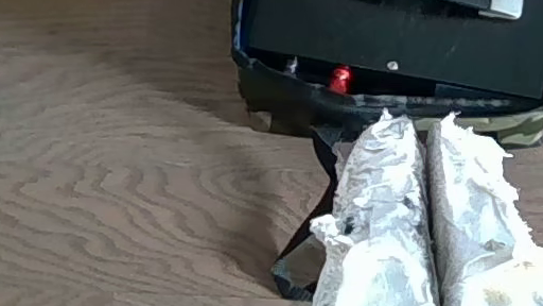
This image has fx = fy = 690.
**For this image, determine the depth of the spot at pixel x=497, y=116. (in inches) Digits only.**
21.4

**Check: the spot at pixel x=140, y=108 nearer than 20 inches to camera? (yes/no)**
No.

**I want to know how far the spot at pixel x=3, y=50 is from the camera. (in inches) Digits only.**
31.8

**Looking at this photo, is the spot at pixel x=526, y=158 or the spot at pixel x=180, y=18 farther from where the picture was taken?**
spot at pixel x=180, y=18

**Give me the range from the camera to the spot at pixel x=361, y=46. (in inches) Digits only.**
23.3

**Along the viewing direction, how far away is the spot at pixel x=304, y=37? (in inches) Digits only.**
23.7

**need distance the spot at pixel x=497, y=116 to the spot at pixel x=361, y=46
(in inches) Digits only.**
5.2

